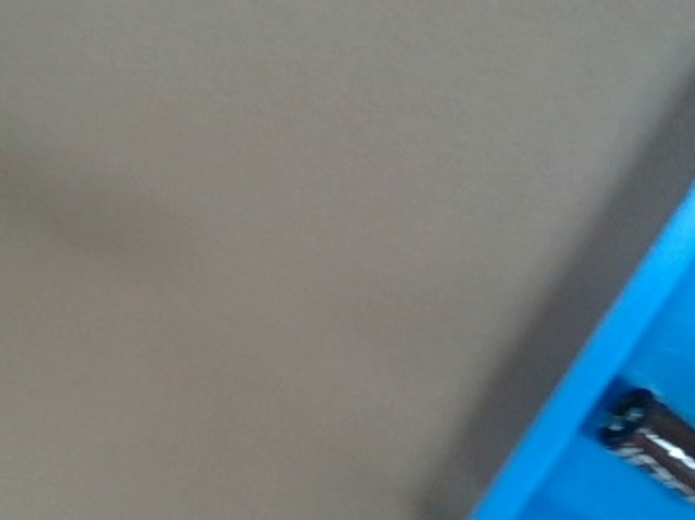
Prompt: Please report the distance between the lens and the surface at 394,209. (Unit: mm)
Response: 347 mm.

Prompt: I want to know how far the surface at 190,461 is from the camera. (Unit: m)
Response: 0.376 m.

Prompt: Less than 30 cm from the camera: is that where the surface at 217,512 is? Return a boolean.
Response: False

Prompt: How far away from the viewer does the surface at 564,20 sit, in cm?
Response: 33.0 cm.

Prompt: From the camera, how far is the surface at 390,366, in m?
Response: 0.364 m.

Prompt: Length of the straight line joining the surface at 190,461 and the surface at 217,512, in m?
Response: 0.028 m.

